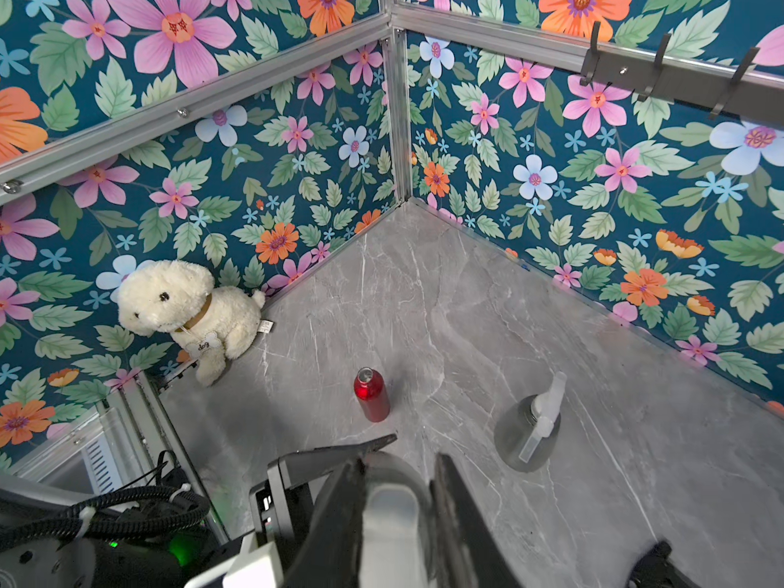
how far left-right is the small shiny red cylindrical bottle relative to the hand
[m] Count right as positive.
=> -0.029
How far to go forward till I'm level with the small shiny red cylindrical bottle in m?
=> 0.317
